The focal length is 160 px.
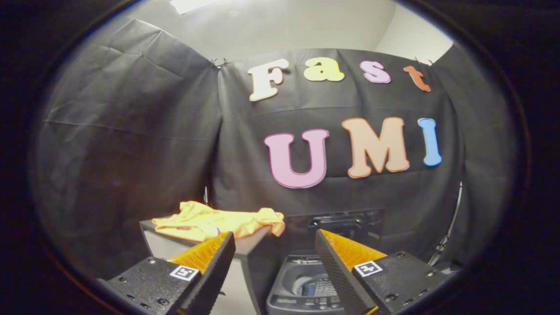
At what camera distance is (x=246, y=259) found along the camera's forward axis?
0.227 metres

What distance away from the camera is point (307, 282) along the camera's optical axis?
40.5 centimetres

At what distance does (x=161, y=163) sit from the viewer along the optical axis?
20.70 inches

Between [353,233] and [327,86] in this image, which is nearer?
[353,233]

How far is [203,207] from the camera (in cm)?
48.0

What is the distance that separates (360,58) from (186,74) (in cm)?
101.9

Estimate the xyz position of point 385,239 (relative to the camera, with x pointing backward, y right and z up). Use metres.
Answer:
(-0.573, 0.532, -0.458)

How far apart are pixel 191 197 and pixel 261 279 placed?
572 millimetres

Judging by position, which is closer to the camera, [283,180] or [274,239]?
[274,239]

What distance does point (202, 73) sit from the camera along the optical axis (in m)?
0.783

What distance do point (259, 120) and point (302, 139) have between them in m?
0.265

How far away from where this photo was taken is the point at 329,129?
2.341 ft

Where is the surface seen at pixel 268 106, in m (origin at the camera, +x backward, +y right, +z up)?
(-0.829, -0.060, 0.317)

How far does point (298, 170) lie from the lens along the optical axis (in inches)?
29.44

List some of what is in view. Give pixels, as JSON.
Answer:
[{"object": "pale box-like stand", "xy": [241, 298]}]

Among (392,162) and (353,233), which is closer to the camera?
(353,233)

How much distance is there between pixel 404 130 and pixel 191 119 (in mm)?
1059

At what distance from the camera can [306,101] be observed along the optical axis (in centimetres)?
76.8
